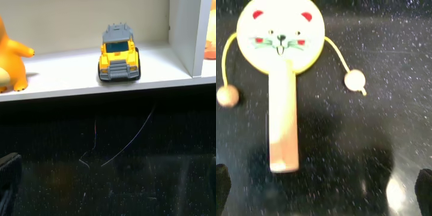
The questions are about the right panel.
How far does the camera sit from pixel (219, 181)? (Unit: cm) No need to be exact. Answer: 9
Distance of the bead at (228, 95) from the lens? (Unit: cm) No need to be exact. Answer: 11
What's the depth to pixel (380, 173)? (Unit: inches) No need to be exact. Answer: 5
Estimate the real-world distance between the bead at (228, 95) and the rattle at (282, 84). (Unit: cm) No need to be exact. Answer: 3
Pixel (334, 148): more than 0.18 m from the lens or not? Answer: No
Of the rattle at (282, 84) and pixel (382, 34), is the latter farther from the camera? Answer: Yes
